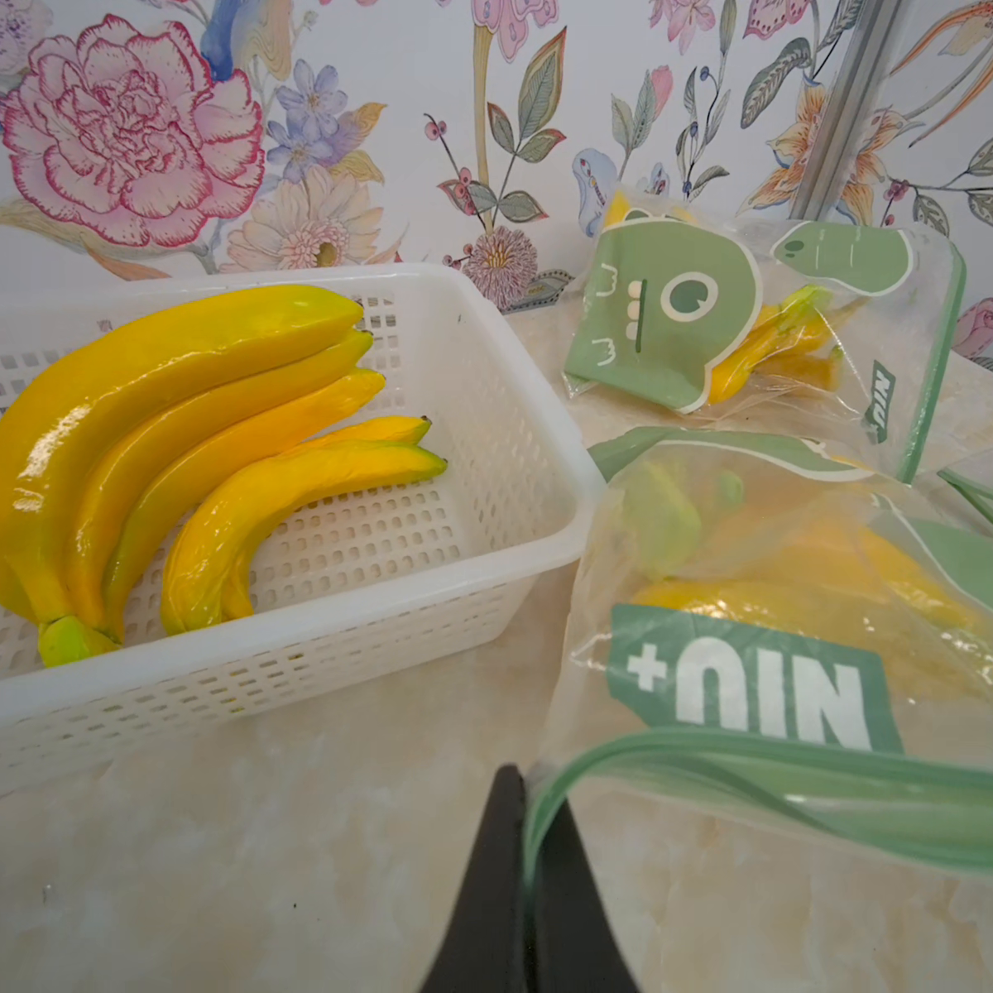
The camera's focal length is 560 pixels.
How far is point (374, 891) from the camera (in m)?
0.22
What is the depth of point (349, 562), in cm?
32.9
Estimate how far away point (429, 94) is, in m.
0.46
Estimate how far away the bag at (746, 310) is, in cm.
43.3
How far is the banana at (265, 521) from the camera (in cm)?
27.9
